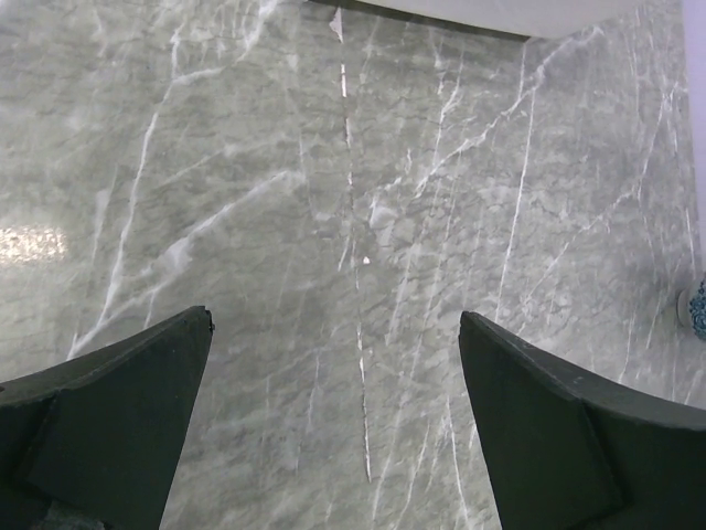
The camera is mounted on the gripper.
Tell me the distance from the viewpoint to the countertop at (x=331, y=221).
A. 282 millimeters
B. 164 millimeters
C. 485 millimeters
A
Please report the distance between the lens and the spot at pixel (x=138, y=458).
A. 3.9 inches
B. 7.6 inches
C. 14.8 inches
A
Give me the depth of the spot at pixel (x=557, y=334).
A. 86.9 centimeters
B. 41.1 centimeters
B
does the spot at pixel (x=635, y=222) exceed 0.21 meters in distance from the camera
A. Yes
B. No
A
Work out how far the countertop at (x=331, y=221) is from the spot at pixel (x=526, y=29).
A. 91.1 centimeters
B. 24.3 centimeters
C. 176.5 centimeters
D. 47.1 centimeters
B
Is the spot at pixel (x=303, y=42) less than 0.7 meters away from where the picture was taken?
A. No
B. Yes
B
